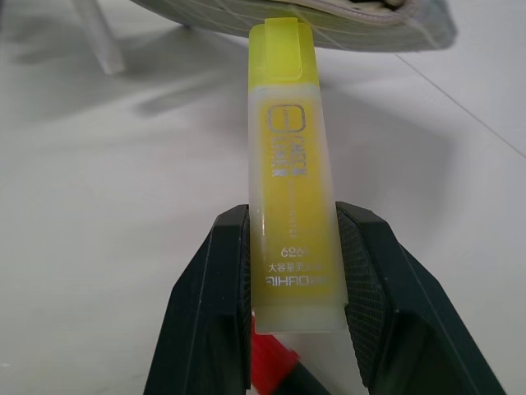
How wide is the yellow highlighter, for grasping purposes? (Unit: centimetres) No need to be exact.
2cm.
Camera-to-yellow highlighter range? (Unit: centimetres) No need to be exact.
9cm.
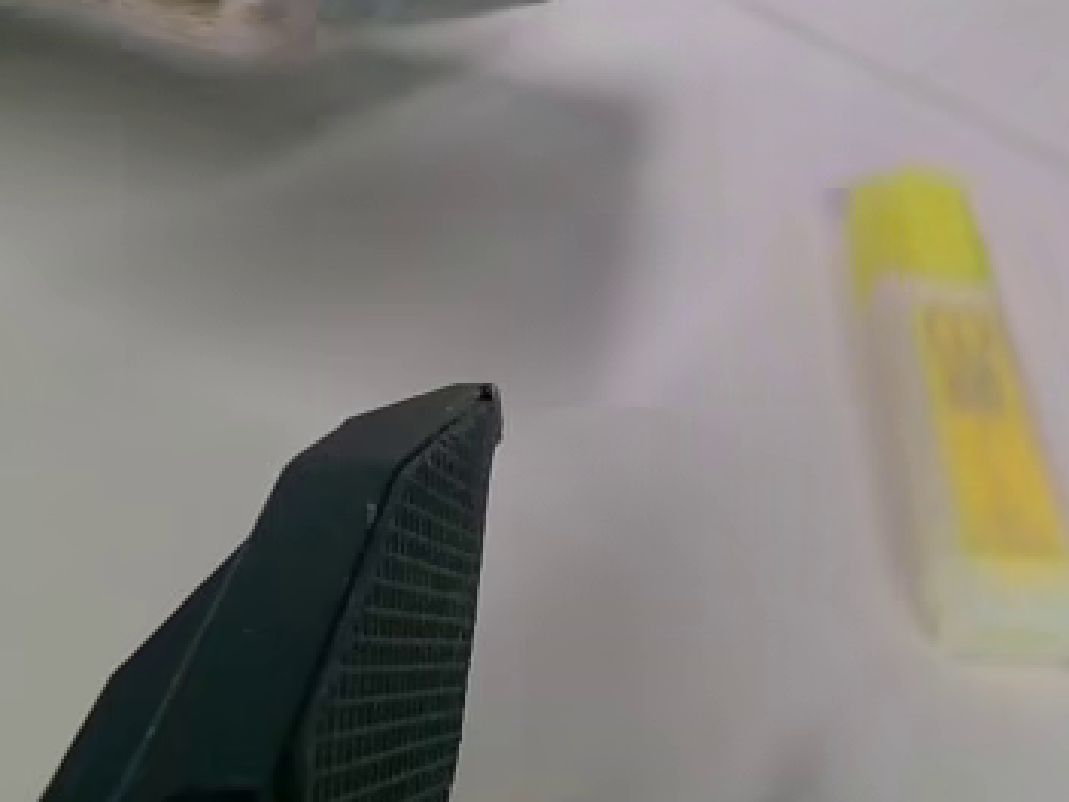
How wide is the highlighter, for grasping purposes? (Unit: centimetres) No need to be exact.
3cm.
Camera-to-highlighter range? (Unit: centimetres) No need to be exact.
19cm.
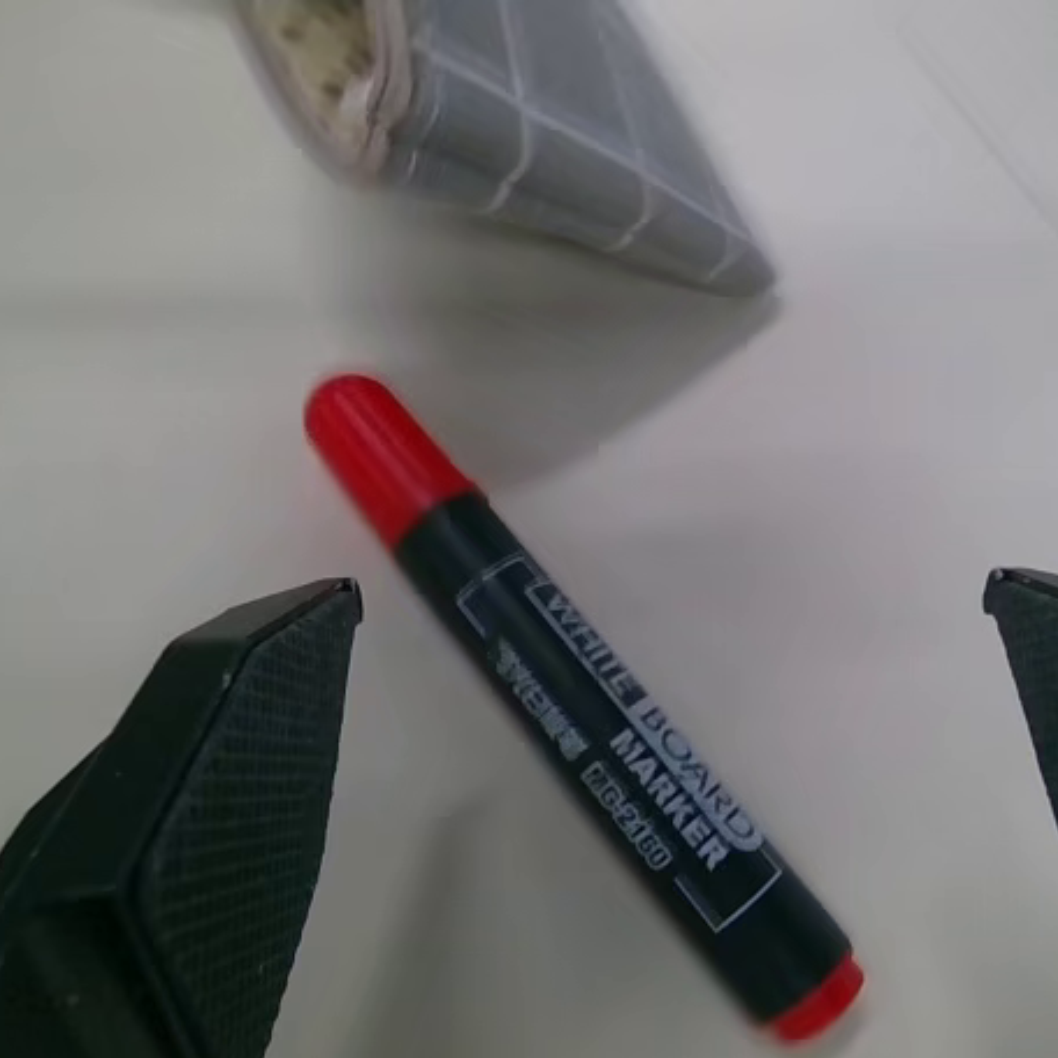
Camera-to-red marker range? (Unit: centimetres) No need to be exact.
13cm.
